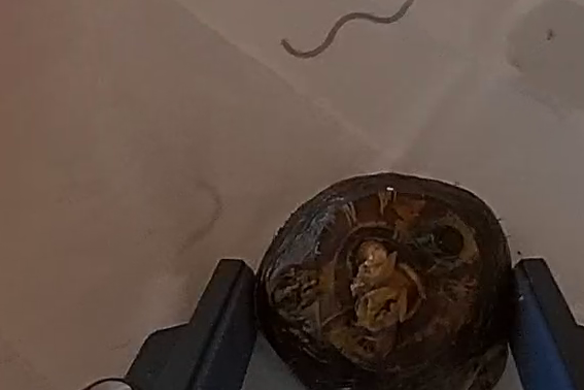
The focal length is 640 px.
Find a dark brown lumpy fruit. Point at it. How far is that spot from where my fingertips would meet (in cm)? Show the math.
Where the fingertips would meet: at (385, 280), depth ≈ 12.9 cm
Dark brown lumpy fruit: at (384, 295), depth ≈ 10.2 cm
Forward = object depth − fingertip depth = 10.2 − 12.9 = -2.7 cm
Right of the fingertips ≈ 0.0 cm
Down from the fingertips ≈ -0.5 cm
Total distance = √(forward² + right² + down²) = √((-2.7)² + 0.0² + (-0.5)²) = 2.7 cm
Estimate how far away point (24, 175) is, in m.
0.13
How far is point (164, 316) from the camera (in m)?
0.12
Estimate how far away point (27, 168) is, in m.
0.13
